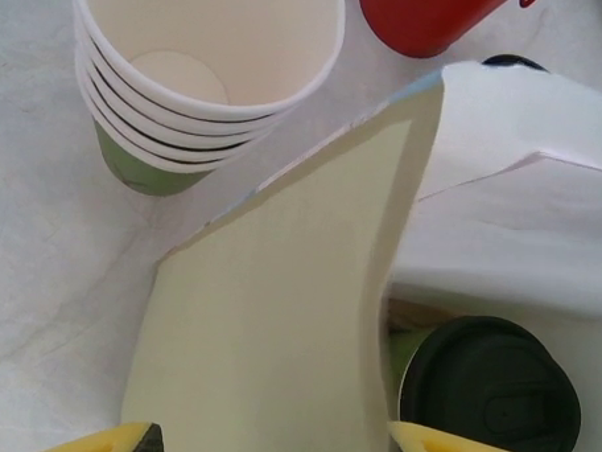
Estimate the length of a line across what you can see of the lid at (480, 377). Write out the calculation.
True size ≈ 8.1 cm
Endpoints: (413, 358), (578, 406)
Apparent size = √((578 - 413)² + (406 - 358)²) = 172 px
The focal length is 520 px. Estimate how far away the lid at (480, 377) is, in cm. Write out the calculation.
Depth = focal length × true size / apparent size = 520 × 8.1 / 172 = 24.5 cm
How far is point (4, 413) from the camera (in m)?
0.279
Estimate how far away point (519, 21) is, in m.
0.440
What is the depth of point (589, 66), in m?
0.461
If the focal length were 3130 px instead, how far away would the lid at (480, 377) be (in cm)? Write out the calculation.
Depth = focal length × true size / apparent size = 3130 × 8.1 / 172 = 147.4 cm
